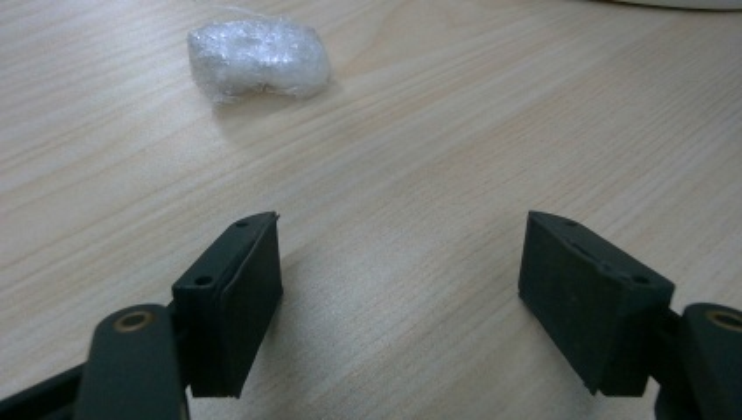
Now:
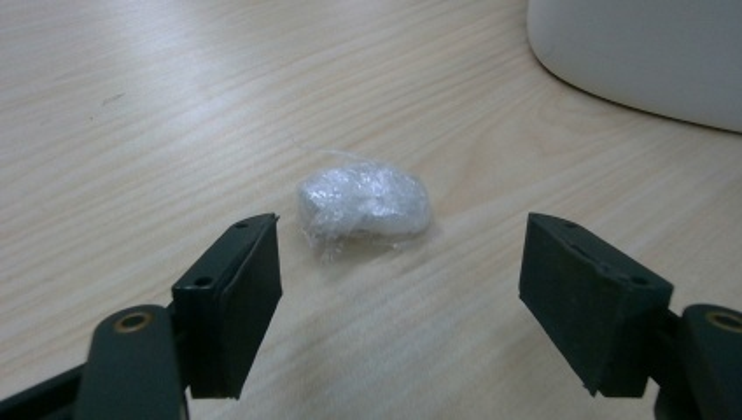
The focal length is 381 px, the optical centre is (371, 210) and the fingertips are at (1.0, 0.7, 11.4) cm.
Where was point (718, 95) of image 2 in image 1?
out of view
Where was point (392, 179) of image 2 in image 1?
[286, 28]
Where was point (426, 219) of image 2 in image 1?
[322, 71]
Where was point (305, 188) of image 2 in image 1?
[195, 34]
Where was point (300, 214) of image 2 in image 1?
[190, 59]
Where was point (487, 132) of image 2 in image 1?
[399, 6]
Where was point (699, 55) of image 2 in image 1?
out of view
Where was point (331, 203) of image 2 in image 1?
[220, 48]
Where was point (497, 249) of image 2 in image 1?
[395, 103]
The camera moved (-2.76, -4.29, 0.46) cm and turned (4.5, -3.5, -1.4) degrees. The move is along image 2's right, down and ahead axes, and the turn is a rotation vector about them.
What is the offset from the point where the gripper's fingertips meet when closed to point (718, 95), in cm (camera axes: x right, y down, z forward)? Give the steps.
Same point in image 1: out of view, so can't triangulate
Depth ≈ 15.5 cm
Right of the camera = (x - centre x) × depth / focal length = (718 - 371) × 15.5 / 381 = 14.1 cm
Down from the camera = (y - centre y) × depth / focal length = (95 - 210) × 15.5 / 381 = -4.7 cm
From the fingertips = (right, down, depth) - fingertips = (14.1, -4.7, 15.5) - (1.0, 0.7, 11.4) = (13.1, -5.4, 4.1) cm
Between the fingers? no
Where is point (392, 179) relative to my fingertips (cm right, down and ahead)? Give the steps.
Same point in image 1: (286, 28)
Lens distortion: small
Corrected for the turn = (286, 28) rotated by (-4.5, 3.5, 1.4) degrees = (316, 64)
Parallax in y = 64 - 179 = -115 px
Pixels from centre = 64 - 210 = -146 px
Depth = (focal length × move down - pixels from centre × move ahead) / parallax = (381 × (-4.29) - (-146) × 0.46) / (-115) = (-1634.49 - (-67.16)) / (-115) = -1567.33 / (-115) = 13.6 cm
Right of the camera = (x - centre x) × depth / focal length = (392 - 371) × 13.6 / 381 = 0.7 cm
Down from the camera = (y - centre y) × depth / focal length = (179 - 210) × 13.6 / 381 = -1.1 cm
From the fingertips = (right, down, depth) - fingertips = (0.7, -1.1, 13.6) - (1.0, 0.7, 11.4) = (-0.3, -1.8, 2.2) cm
Between the fingers? no
